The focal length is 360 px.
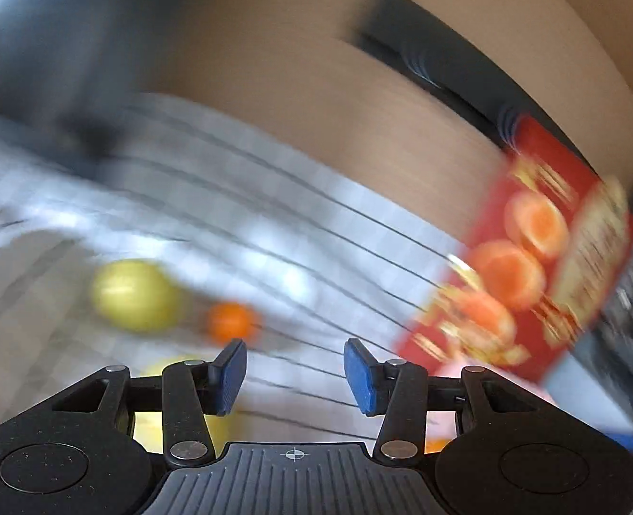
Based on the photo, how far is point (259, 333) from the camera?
1.097 ft

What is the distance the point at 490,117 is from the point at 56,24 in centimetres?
47.0

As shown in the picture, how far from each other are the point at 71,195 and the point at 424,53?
40.7 centimetres

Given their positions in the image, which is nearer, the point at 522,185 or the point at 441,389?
the point at 441,389

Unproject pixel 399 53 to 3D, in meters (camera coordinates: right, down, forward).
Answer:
(0.097, -0.229, 0.349)

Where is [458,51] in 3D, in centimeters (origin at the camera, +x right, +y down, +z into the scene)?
(17.2, -24.3, 35.0)

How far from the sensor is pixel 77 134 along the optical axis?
0.696 feet

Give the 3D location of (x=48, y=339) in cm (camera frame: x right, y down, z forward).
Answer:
(-17.6, 5.4, 18.3)

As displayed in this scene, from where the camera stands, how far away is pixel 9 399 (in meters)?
0.132

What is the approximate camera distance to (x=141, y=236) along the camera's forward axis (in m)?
0.303

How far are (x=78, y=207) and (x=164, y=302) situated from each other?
0.151 meters

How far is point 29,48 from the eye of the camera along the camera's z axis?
0.577ft

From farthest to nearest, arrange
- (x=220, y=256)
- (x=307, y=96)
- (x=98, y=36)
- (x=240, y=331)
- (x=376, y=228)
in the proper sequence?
(x=376, y=228), (x=307, y=96), (x=220, y=256), (x=240, y=331), (x=98, y=36)

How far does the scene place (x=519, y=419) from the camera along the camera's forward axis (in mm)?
65

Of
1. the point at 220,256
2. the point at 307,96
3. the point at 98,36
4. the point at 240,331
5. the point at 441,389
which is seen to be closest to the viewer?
the point at 441,389

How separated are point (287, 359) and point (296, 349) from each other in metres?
0.023

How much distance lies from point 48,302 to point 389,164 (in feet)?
1.235

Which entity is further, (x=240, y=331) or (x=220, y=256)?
(x=220, y=256)

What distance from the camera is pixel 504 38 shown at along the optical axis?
0.353 m

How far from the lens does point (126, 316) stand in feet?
0.758

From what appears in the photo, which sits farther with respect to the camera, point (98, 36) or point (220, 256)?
point (220, 256)

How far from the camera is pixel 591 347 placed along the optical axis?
0.459 m

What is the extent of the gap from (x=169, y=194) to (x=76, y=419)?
11.91 inches
